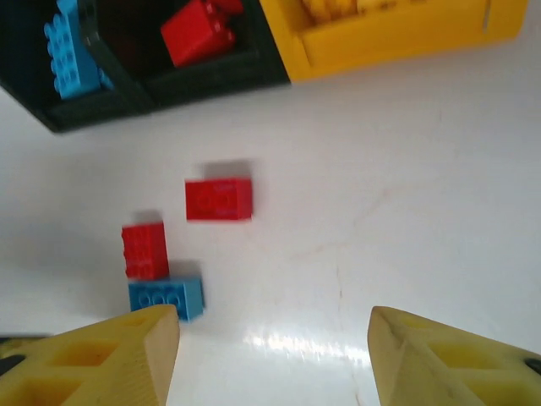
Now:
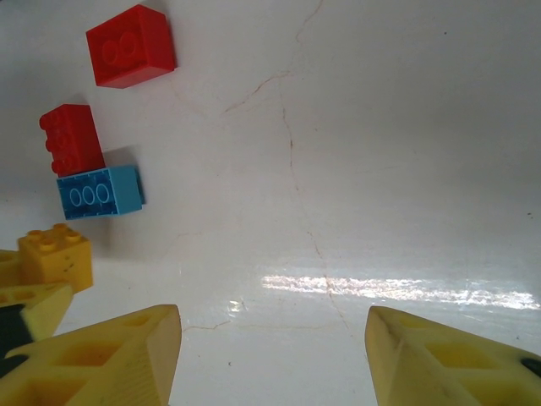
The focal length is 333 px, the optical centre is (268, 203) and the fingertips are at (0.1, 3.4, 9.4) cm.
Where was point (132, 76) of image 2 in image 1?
[219, 220]
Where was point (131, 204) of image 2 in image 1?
[196, 312]
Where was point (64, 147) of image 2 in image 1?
[142, 258]
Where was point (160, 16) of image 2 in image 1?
[247, 182]
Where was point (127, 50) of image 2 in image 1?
[220, 204]
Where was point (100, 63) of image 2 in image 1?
[193, 205]
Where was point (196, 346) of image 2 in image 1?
out of view
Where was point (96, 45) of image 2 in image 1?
[193, 193]
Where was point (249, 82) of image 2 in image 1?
[312, 243]
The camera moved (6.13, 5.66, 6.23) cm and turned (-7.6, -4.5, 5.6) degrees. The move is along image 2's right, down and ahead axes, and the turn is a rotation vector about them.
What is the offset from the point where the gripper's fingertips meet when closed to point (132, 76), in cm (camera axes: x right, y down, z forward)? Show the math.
Same point in image 1: (219, 220)
Lens distortion: small
With the camera's turn undone = (219, 220) rotated by (7.6, 4.5, -5.6) degrees = (245, 179)
Parallax in x = 245 - 132 = 113 px
Pixels from centre = 245 - 268 = -23 px
Depth = (focal length · move right - pixels from centre · move ahead) / parallax = (333 · 6.13 - (-23) · 6.23) / 113 = (2041.29 - (-143.29)) / 113 = 2184.58 / 113 = 19.3 cm
Right of the camera = (x - centre x) · depth / focal length = (132 - 268) · 19.3 / 333 = -7.9 cm
Down from the camera = (y - centre y) · depth / focal length = (76 - 203) · 19.3 / 333 = -7.4 cm
From the fingertips = (right, down, depth) - fingertips = (-7.9, -7.4, 19.3) - (0.1, 3.4, 9.4) = (-8.0, -10.8, 9.9) cm
Between the fingers? no
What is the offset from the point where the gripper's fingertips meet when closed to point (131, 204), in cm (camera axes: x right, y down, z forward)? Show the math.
Same point in image 1: (196, 312)
Lens distortion: small
With the camera's turn undone = (196, 312) rotated by (7.6, 4.5, -5.6) degrees = (233, 269)
Parallax in x = 233 - 131 = 102 px
Pixels from centre = 233 - 268 = -35 px
Depth = (focal length · move right - pixels from centre · move ahead) / parallax = (333 · 6.13 - (-35) · 6.23) / 102 = (2041.29 - (-218.05)) / 102 = 2259.34 / 102 = 22.2 cm
Right of the camera = (x - centre x) · depth / focal length = (131 - 268) · 22.2 / 333 = -9.1 cm
Down from the camera = (y - centre y) · depth / focal length = (204 - 203) · 22.2 / 333 = 0.1 cm
From the fingertips = (right, down, depth) - fingertips = (-9.1, 0.1, 22.2) - (0.1, 3.4, 9.4) = (-9.2, -3.3, 12.8) cm
Between the fingers? no
